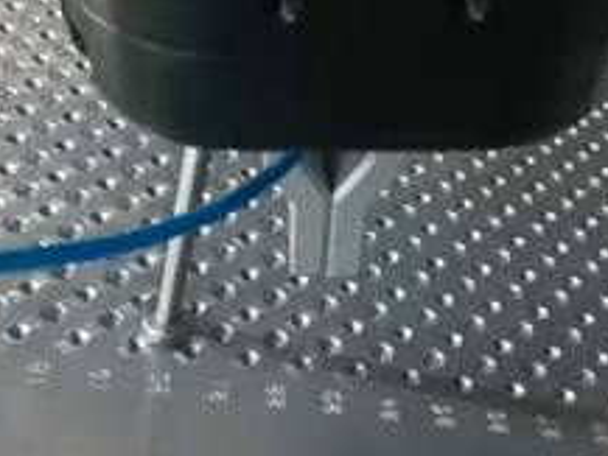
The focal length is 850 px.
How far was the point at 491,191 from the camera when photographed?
402mm

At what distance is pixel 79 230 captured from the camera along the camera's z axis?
32.6 cm

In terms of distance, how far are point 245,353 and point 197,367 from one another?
19 millimetres

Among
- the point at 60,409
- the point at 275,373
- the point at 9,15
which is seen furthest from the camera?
the point at 9,15

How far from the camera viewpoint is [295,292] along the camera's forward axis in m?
0.328

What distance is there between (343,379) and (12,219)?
0.457 feet

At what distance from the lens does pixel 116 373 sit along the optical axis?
0.929 ft

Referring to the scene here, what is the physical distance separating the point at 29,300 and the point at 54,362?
2.8 centimetres

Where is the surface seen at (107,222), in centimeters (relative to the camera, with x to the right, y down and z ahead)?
(-7.7, -0.2, 33.1)

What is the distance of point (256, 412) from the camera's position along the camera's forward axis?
0.937 ft

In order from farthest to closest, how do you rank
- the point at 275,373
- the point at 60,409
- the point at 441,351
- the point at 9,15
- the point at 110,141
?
the point at 9,15 → the point at 110,141 → the point at 441,351 → the point at 275,373 → the point at 60,409

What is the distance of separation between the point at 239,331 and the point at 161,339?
0.029 metres

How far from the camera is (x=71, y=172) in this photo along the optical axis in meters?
0.346

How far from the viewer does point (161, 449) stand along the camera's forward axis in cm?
26.8

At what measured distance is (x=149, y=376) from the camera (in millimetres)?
286

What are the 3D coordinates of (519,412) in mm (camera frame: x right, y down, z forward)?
(77, 67, 312)

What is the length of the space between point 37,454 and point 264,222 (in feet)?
0.449

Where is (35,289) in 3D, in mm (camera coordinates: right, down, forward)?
(-96, 22, 301)

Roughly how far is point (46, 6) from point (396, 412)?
0.891 ft

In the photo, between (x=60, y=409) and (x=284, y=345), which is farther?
(x=284, y=345)

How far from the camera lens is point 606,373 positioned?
0.337 m

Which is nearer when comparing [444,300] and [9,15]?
[444,300]

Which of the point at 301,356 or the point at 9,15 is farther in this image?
the point at 9,15
